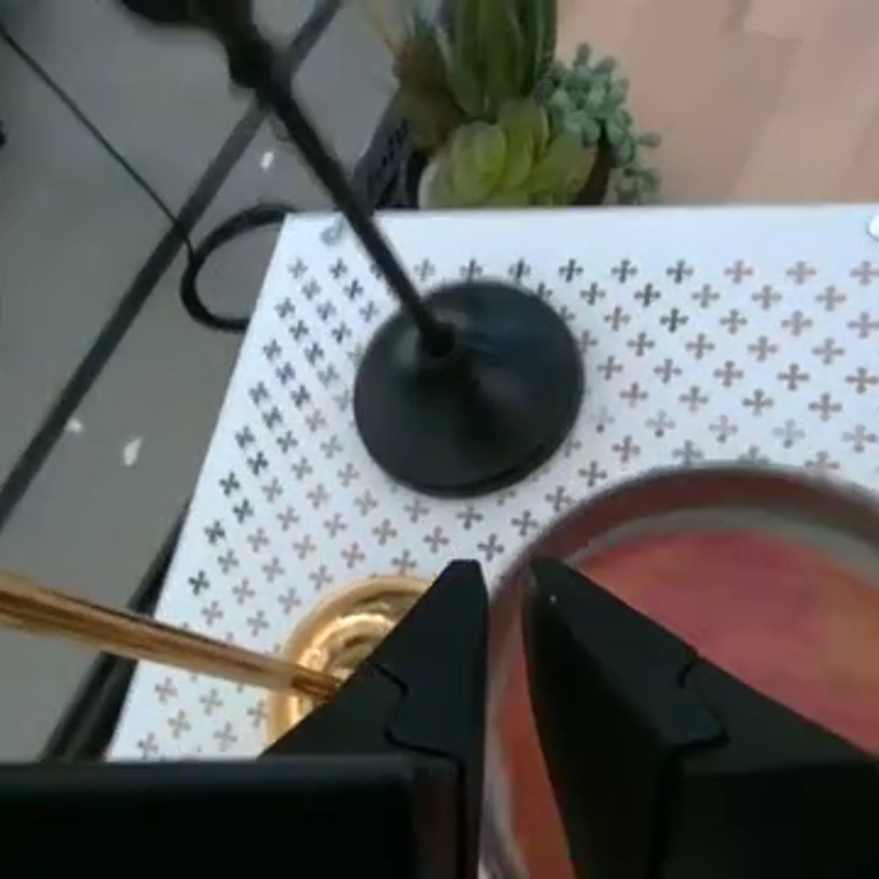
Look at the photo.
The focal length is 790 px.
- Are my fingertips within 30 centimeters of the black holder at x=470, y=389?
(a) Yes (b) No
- a
